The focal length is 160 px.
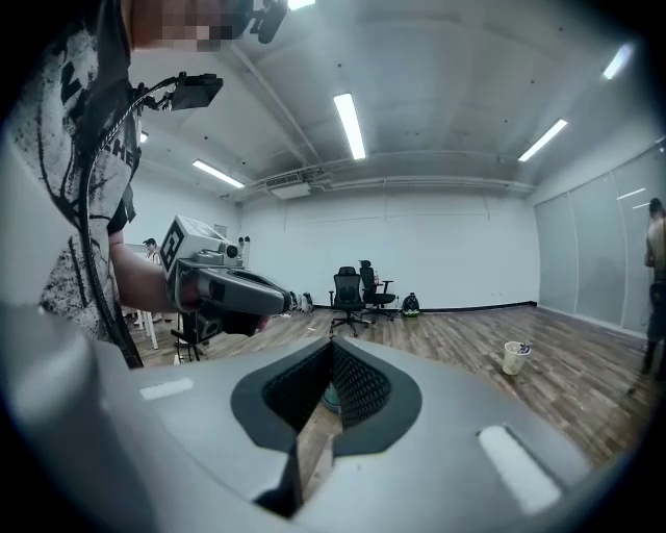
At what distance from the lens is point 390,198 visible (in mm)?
3356

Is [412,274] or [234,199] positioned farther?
[234,199]

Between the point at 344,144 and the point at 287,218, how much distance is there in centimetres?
231.2

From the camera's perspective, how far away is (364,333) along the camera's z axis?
2.29 m

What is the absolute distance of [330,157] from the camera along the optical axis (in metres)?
3.21

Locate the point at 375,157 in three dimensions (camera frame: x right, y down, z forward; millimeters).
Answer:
(865, -2132, 2902)

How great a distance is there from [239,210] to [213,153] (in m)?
2.35

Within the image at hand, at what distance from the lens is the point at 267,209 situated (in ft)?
14.09

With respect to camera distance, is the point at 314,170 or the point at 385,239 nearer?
the point at 314,170

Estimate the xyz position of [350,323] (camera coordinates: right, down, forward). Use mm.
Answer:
(269, 1038, 2457)

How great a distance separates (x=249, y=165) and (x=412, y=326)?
477.3cm

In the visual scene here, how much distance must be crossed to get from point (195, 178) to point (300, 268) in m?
3.43

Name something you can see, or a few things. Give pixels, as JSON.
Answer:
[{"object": "drum", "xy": [328, 395]}]

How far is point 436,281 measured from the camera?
9.873 feet

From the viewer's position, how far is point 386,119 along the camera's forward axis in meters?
2.25

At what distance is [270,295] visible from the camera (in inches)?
5.45

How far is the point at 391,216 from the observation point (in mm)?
3336

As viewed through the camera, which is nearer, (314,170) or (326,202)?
(314,170)
